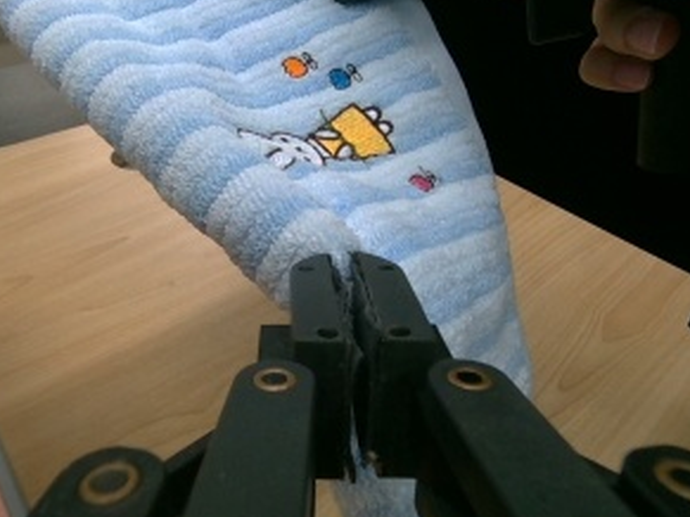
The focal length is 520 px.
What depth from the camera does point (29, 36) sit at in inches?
5.75

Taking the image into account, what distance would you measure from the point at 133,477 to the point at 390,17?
0.18m

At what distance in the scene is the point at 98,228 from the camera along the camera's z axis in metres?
0.37

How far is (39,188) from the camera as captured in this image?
1.314ft

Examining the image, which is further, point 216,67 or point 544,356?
point 544,356

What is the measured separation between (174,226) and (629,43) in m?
0.31

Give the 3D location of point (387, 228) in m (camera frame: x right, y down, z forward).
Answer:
(0.013, -0.009, 0.159)

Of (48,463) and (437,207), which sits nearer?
(437,207)

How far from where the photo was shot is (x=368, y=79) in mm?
185

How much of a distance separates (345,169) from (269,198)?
2.14 inches

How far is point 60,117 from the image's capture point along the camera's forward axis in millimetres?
1633

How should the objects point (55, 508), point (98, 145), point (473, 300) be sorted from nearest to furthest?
point (55, 508), point (473, 300), point (98, 145)

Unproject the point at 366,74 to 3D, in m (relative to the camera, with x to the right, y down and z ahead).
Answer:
(0.007, -0.065, 0.186)

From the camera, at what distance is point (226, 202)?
0.12m

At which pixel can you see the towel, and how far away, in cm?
(262, 126), 16.4 cm

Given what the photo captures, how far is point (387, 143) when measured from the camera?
0.18m

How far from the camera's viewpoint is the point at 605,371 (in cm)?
33.0

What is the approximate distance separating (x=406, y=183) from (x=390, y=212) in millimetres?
15
